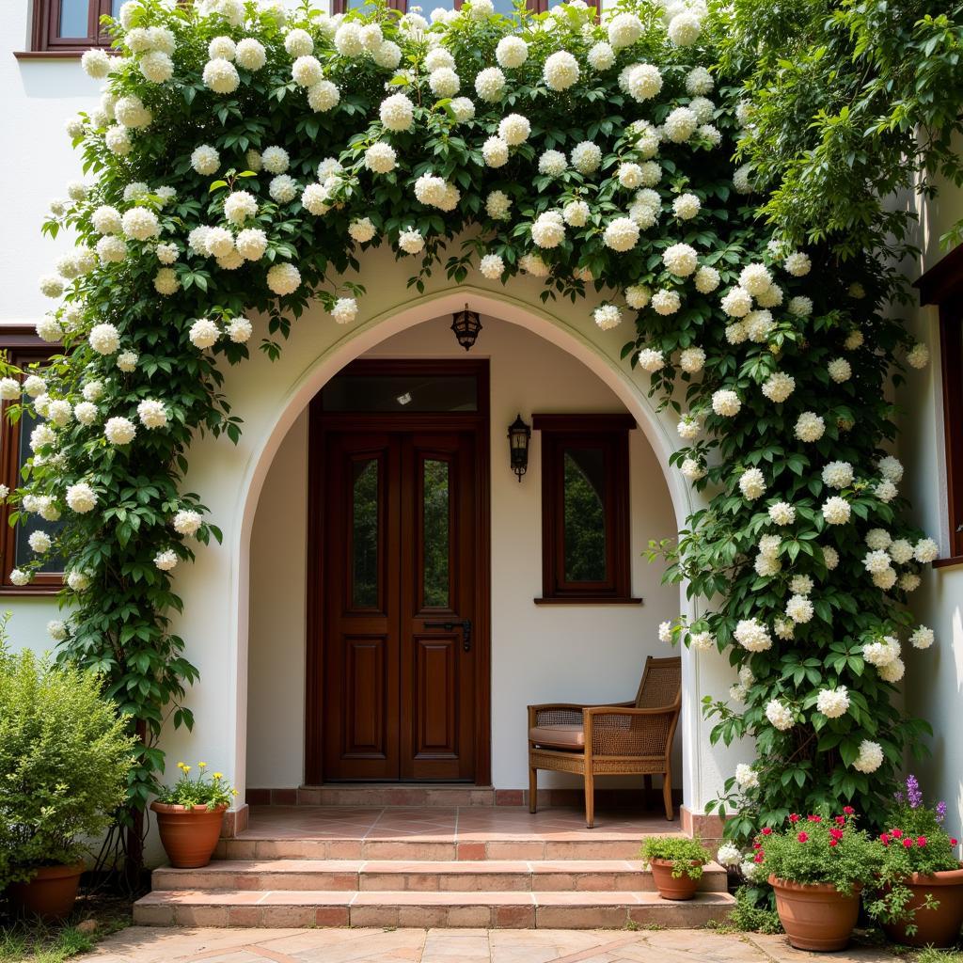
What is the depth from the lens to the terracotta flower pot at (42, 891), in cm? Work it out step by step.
Edge pixels: (10, 891), (78, 891)
Real size parallel to the image plane: about 31.3 cm
Apparent size = 78 - 10 = 68 px
Focal length: about 1040 px
Distance from the camera = focal length * real size / apparent size = 1040 * 31.3 / 68 = 478.7 cm
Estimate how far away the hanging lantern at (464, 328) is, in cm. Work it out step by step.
Edge pixels: (467, 305), (467, 351)
Real size parallel to the image plane: about 28.8 cm
Apparent size = 351 - 305 = 46 px
Distance from the camera = focal length * real size / apparent size = 1040 * 28.8 / 46 = 651.1 cm
